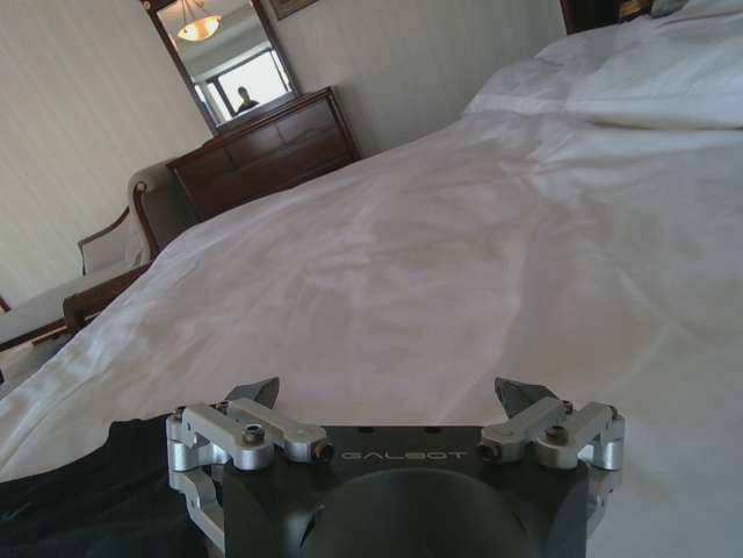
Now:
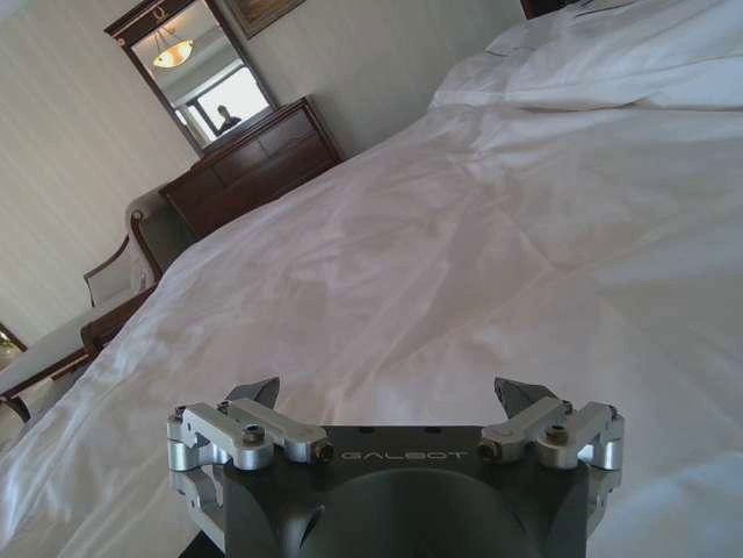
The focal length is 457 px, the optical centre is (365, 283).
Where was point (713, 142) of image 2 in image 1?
out of view
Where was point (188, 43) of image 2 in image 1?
[216, 19]
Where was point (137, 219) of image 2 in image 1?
[140, 190]
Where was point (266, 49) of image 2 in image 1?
[296, 33]
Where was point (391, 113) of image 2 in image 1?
[416, 115]
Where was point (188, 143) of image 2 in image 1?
[203, 119]
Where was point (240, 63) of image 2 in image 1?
[268, 45]
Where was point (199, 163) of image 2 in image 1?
[211, 141]
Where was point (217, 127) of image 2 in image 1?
[235, 108]
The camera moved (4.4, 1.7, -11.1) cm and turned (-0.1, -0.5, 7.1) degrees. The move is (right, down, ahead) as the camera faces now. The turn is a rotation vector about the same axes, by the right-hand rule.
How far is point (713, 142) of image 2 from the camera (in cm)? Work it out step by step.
In image 1: out of view, so can't triangulate
Estimated depth ≈ 41.3 cm
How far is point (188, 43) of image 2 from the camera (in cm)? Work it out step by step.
In image 1: (216, 19)
Lens distortion: small
Without the rotation = (216, 19) rotated by (0.1, 0.5, -7.1) degrees = (189, 39)
Disparity in y = 39 − 43 = -4 px, too small to triangulate
Estimated depth ≈ 301.4 cm
